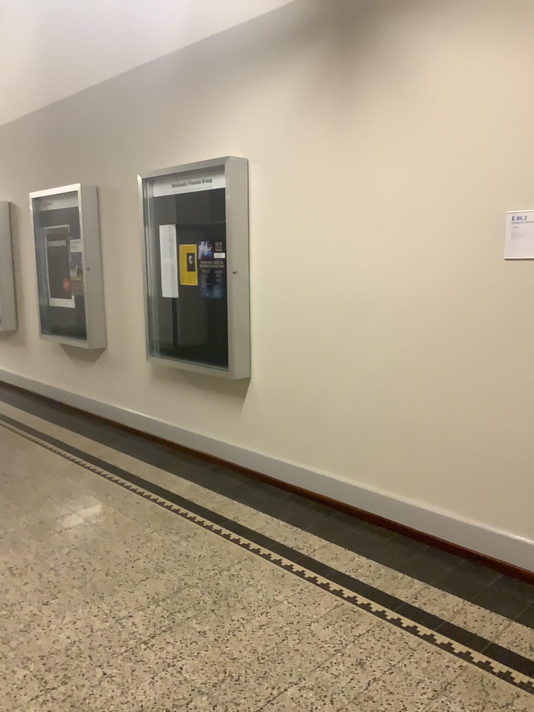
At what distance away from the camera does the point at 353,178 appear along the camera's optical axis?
3.35m

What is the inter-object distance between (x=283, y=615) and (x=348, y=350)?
154cm

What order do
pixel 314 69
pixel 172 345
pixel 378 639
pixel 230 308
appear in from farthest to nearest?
1. pixel 172 345
2. pixel 230 308
3. pixel 314 69
4. pixel 378 639

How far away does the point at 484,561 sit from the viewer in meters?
2.98

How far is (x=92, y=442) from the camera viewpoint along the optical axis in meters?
4.93

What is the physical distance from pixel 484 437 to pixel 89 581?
2.07 metres

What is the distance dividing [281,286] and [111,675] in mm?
2401

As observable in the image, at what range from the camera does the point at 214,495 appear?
3902mm

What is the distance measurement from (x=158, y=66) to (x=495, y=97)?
285 cm

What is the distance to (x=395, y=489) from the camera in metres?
3.40

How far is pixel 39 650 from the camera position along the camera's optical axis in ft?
7.81

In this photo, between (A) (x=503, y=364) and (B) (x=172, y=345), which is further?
(B) (x=172, y=345)

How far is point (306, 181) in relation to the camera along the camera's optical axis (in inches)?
142

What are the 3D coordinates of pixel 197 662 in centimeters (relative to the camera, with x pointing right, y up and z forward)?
(-26, -121, 229)

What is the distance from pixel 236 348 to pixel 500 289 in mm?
1819

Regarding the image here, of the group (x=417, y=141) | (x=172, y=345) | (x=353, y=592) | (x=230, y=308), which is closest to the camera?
(x=353, y=592)

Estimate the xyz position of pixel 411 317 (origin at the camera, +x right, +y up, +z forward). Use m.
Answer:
(0.78, 0.17, 3.19)

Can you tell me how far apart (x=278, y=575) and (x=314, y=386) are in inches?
48.8

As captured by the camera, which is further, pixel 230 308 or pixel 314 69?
pixel 230 308

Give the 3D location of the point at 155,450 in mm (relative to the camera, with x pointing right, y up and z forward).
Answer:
(-887, -825, 4785)

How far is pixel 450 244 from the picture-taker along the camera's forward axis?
2973mm

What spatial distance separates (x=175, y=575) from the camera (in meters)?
2.91

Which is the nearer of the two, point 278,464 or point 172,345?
point 278,464
